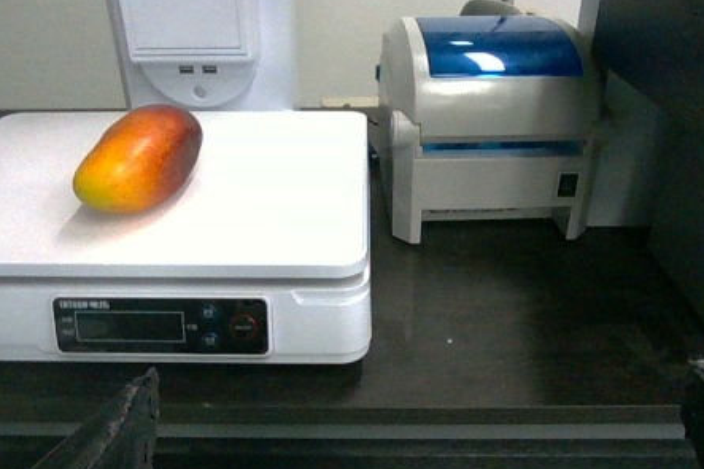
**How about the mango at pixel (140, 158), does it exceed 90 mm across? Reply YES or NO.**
NO.

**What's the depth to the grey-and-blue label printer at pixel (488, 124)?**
About 0.514 m.

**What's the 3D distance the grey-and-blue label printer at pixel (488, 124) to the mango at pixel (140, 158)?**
About 0.267 m.

